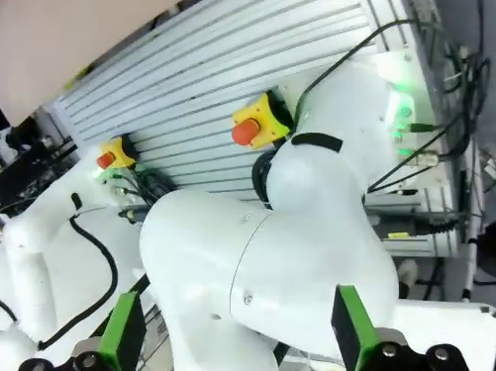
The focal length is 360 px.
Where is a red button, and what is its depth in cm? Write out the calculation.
Pixel: (245, 131)
Endpoints: (235, 141), (255, 121)
Size in pixels = sqrt((255 - 235)^2 + (141 - 121)^2) = 28 px
True size: about 4.9 cm
Depth = focal length * true size / size in pixels = 360 * 4.9 / 28 = 63.0 cm
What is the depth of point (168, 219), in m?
0.337
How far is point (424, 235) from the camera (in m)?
0.615
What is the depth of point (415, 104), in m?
0.481
